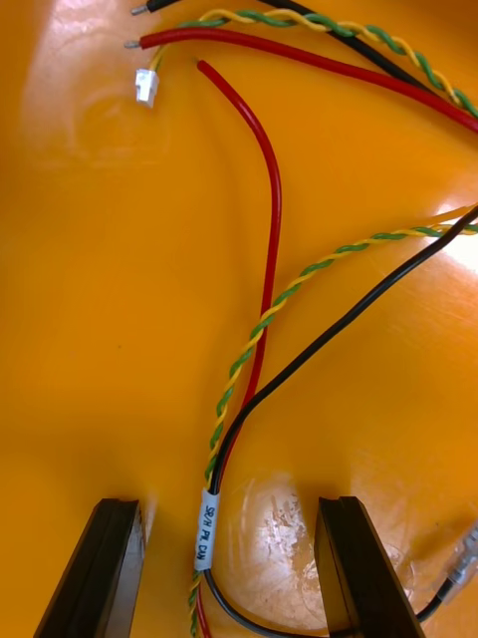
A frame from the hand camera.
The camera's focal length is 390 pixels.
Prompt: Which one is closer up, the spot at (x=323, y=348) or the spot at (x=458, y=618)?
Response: spot at (x=323, y=348)

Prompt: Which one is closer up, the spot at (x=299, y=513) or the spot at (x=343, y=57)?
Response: spot at (x=343, y=57)

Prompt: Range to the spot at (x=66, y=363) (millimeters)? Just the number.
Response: 90

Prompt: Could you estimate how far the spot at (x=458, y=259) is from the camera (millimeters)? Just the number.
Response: 87

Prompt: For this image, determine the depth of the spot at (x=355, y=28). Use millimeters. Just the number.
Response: 73

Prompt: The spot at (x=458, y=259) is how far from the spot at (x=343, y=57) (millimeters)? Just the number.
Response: 49

